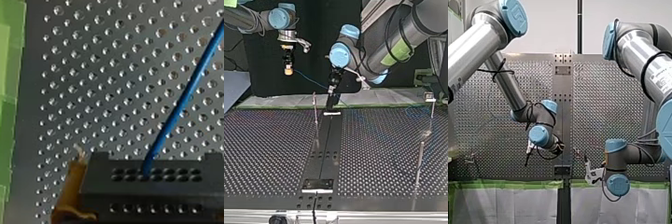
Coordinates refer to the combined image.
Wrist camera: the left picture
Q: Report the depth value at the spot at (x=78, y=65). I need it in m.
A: around 0.431m
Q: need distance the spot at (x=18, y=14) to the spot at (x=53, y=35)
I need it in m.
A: around 0.038m
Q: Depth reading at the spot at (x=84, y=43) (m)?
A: around 0.418m
